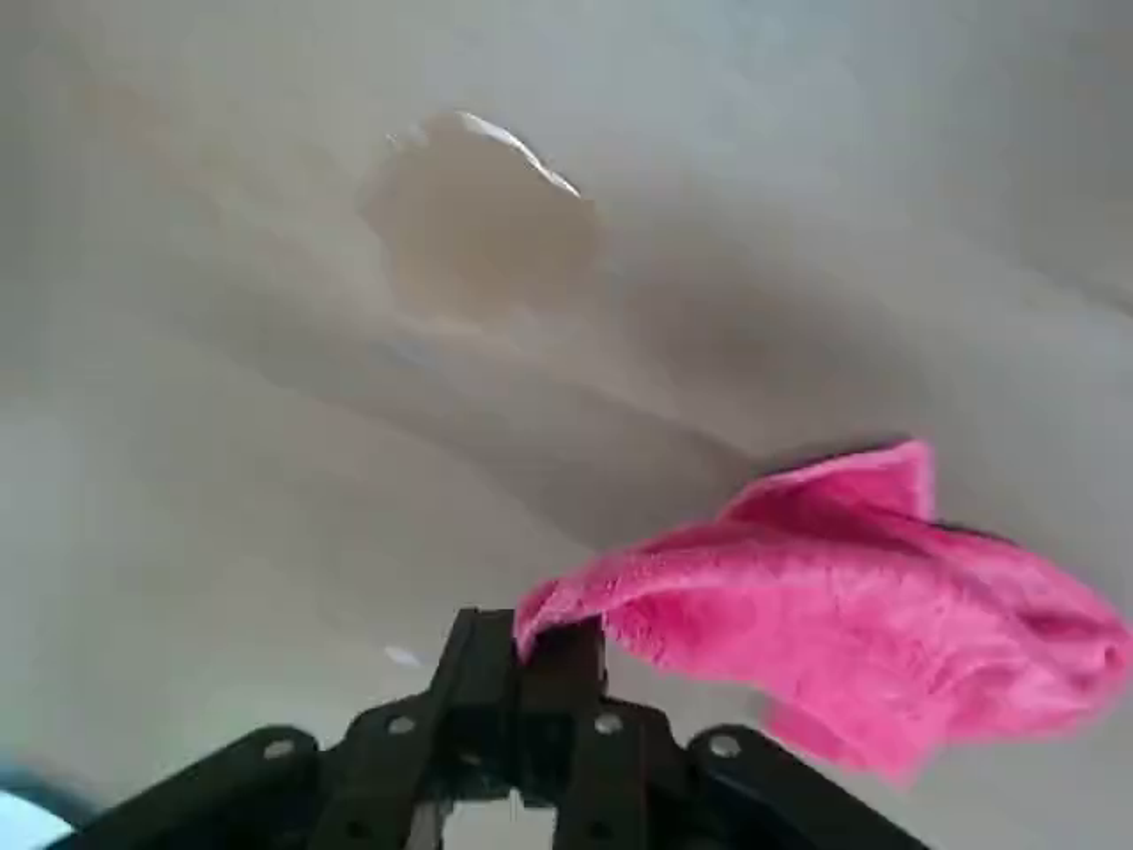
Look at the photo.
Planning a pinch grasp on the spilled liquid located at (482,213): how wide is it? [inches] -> 3.4 in
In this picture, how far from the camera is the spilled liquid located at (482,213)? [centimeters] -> 26.3 cm
